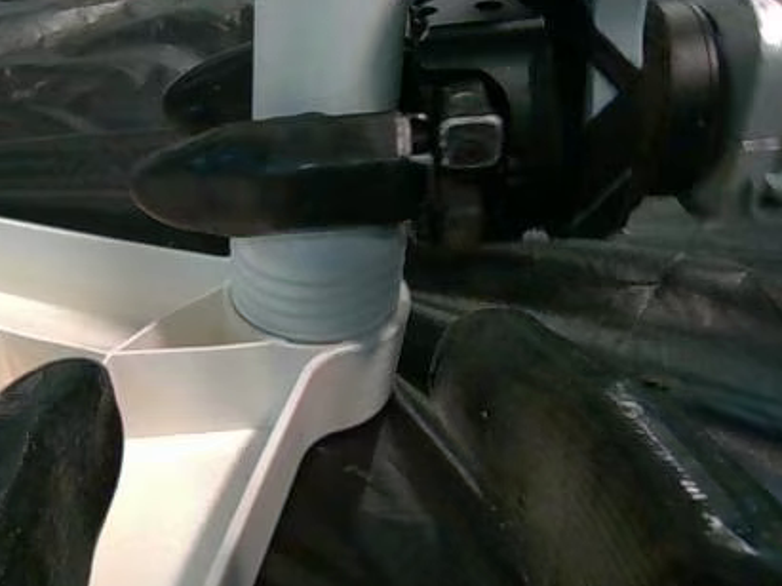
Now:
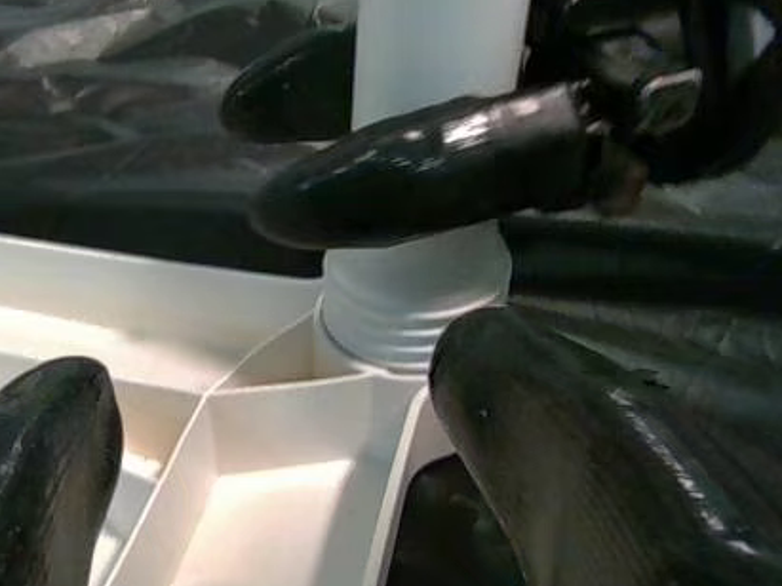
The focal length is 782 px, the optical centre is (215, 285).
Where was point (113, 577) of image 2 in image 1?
hidden
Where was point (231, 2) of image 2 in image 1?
[203, 7]
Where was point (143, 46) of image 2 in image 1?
[111, 42]
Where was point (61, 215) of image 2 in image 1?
[6, 194]
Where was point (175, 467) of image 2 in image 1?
hidden
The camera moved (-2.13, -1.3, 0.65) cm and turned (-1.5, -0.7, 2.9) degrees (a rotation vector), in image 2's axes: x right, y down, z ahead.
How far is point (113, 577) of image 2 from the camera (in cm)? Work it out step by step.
Same point in image 1: hidden, so can't triangulate
Depth ≈ 15.7 cm
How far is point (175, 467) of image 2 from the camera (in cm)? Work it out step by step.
Same point in image 1: hidden, so can't triangulate
Depth ≈ 18.0 cm
